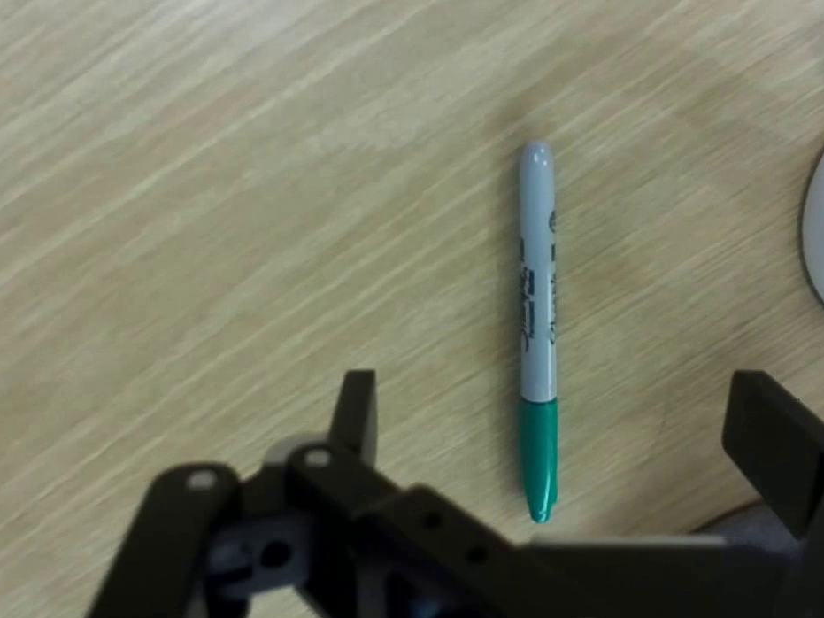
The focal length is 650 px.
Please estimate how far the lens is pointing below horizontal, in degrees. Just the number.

72

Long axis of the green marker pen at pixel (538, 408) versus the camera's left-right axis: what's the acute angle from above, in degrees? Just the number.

87

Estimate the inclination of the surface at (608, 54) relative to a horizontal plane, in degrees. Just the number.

0

